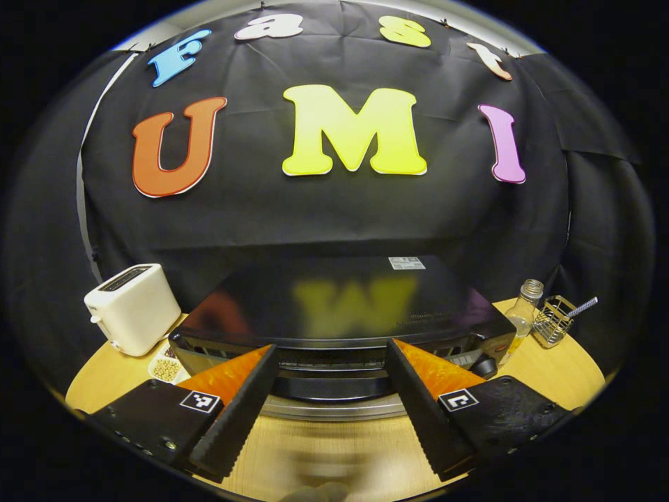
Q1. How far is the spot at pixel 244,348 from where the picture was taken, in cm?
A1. Somewhere near 14.0 centimeters.

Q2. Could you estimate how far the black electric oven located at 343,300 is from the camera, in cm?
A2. I'd estimate 20.1 centimeters.

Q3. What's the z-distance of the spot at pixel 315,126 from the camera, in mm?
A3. Looks like 419 millimeters.

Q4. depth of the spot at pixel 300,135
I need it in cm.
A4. Roughly 42.0 centimeters.

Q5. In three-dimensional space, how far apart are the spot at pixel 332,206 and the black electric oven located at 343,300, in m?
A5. Around 0.300 meters, point to point.

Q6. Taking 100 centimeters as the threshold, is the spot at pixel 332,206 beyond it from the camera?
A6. no

